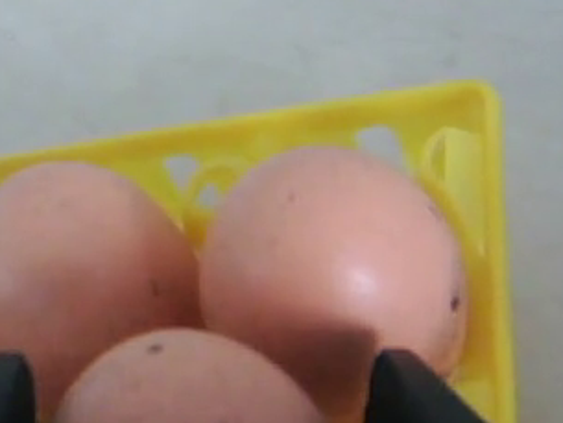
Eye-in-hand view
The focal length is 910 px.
Question: For the spot at pixel (246, 52) and the spot at pixel (266, 407), which is farther from the camera? Reply in plain English.
Answer: I'd go with the spot at pixel (246, 52).

Question: Any idea how far the spot at pixel (23, 270) is from the spot at pixel (246, 52)? Roughly is fine. Reply in plain English.
Answer: About 127 mm apart.

Question: Which has the lower depth value, the spot at pixel (23, 270) or the spot at pixel (189, 100)? Reply in plain English.
Answer: It's the spot at pixel (23, 270).

Question: which one closer to camera, the spot at pixel (301, 93) or the spot at pixel (443, 222)? Reply in plain English.
Answer: The spot at pixel (443, 222) is in front.

Question: What's the spatial distance between the spot at pixel (443, 222) and the spot at pixel (189, 100)? Roughly is fine. Reply in plain English.
Answer: Roughly 132 mm in a straight line.

Question: Camera-to-spot at pixel (67, 84) range? Roughly is fine. Reply in plain English.
Answer: Close to 288 mm.

Question: The spot at pixel (67, 84) to the spot at pixel (266, 407), how far? Roughly is fine. Reply in plain English.
Answer: Around 208 mm, point to point.

